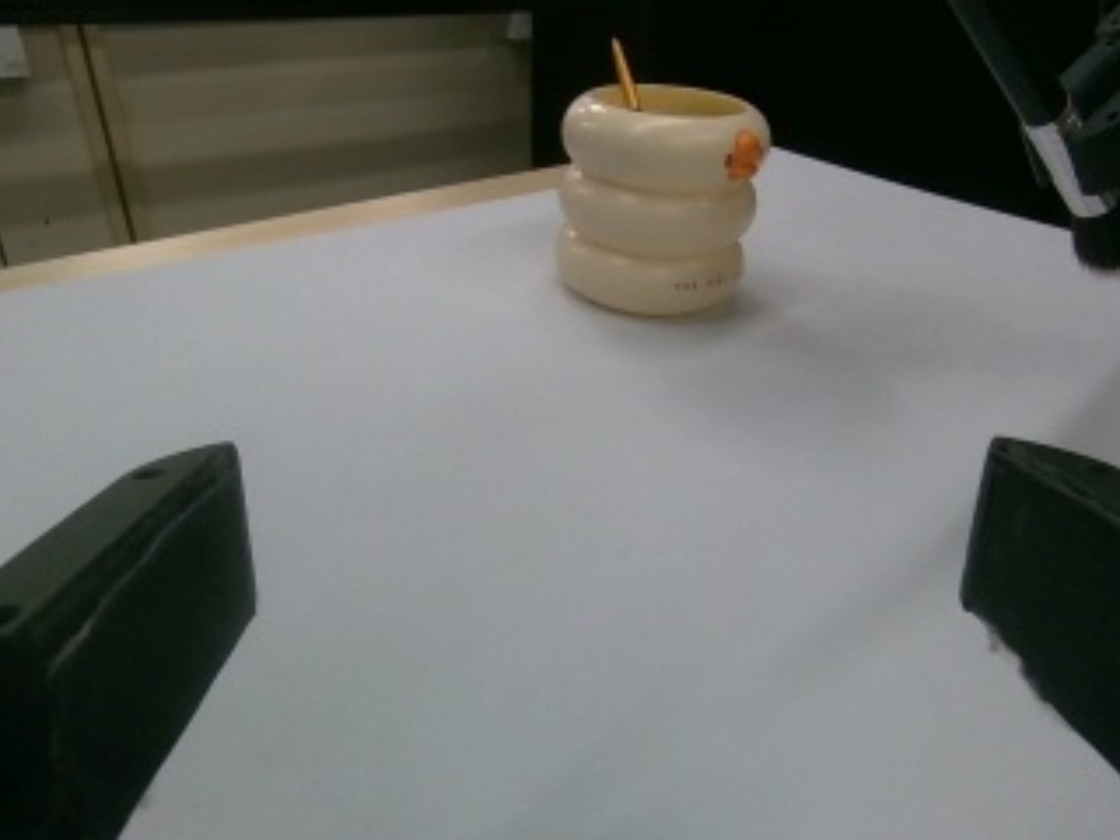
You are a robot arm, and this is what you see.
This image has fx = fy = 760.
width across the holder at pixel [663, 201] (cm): 9.5
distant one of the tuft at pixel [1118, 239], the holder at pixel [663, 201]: holder
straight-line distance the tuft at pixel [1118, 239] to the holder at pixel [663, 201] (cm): 17.8
